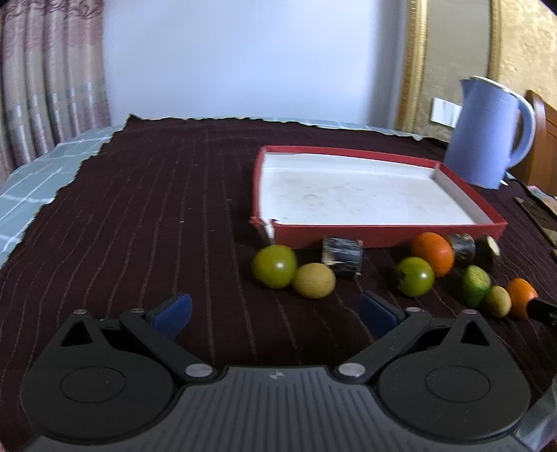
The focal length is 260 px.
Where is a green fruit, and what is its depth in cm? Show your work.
Location: (273, 266)
Opposite edges: (255, 255), (294, 274)
Size in pixels = √((294 − 255)² + (274 − 255)²) = 43 px
Physical size ≈ 3.2 cm
Depth = focal length × physical size / size in pixels = 260 × 3.2 / 43 = 19.3 cm
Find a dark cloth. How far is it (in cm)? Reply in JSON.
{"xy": [151, 218], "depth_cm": 26.5}
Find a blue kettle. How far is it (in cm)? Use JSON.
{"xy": [480, 153], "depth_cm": 39.0}
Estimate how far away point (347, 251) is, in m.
0.200
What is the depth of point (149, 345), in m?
0.068
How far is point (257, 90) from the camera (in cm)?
87.0
